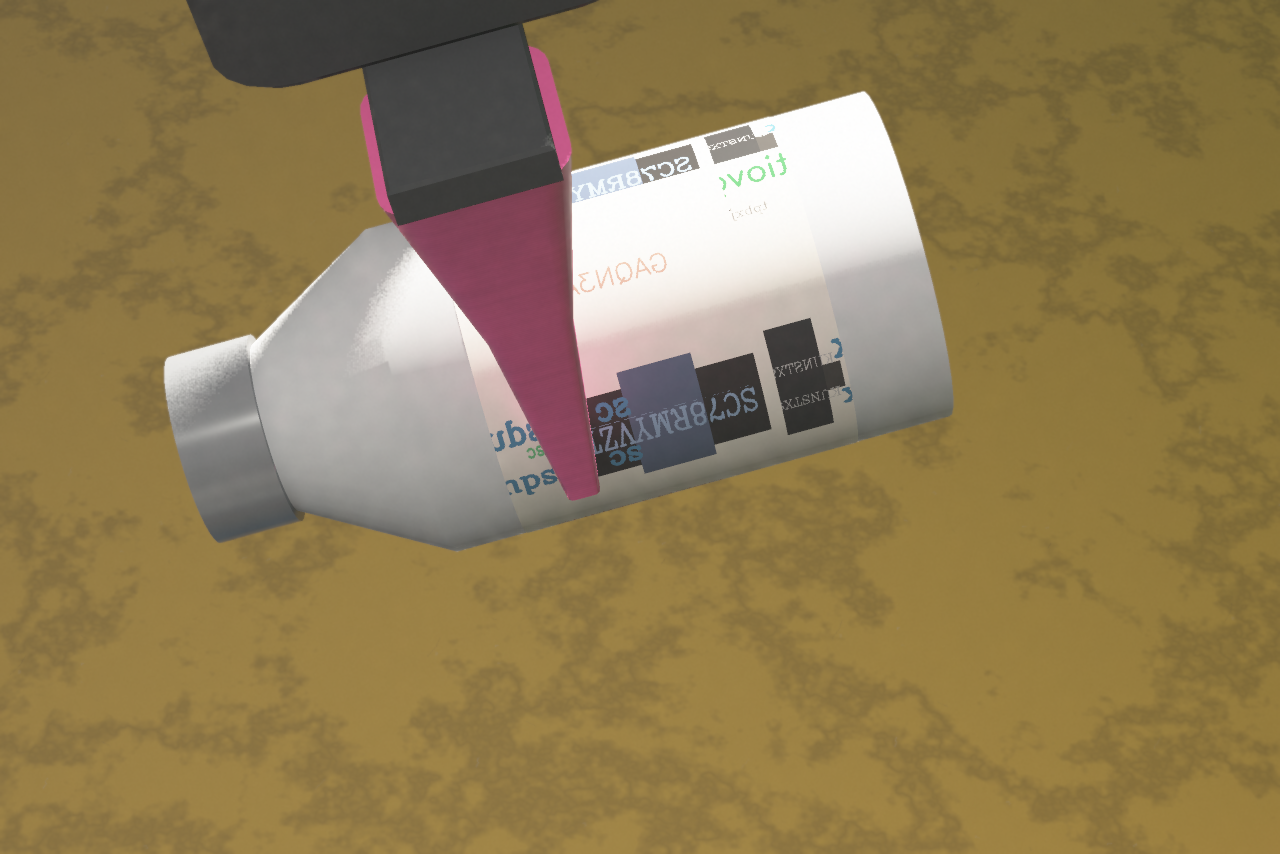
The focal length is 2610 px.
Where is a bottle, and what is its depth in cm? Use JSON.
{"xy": [681, 335], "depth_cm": 37.9}
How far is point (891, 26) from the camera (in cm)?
241.9
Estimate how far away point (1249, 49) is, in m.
2.419
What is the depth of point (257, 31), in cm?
30.9
